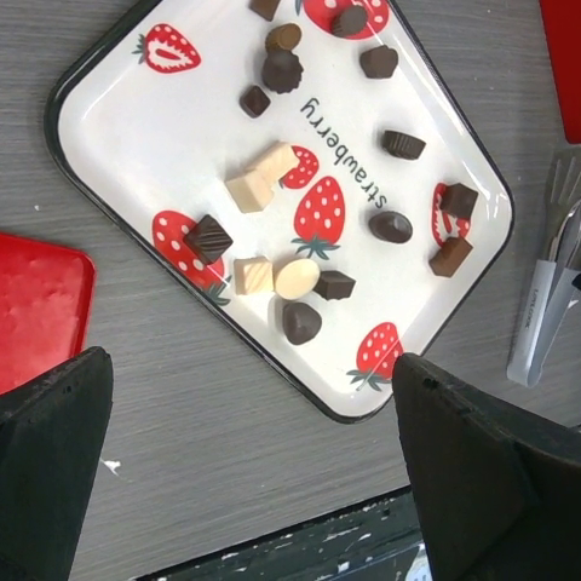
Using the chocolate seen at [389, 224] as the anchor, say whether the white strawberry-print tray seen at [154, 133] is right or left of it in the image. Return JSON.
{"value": "left"}
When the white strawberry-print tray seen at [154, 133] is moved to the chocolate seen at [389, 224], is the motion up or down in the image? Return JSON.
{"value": "down"}
